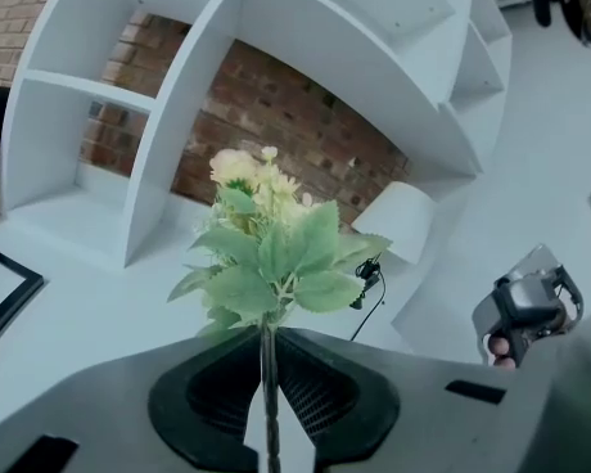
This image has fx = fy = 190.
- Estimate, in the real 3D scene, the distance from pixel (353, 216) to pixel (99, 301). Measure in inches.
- 29.0 in
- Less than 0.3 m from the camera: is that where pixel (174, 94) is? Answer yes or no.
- yes
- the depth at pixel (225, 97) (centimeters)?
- 42.0 cm
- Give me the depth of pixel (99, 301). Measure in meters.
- 0.165 m
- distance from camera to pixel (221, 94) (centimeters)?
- 41.5 cm
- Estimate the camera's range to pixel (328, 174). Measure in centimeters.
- 61.4 cm
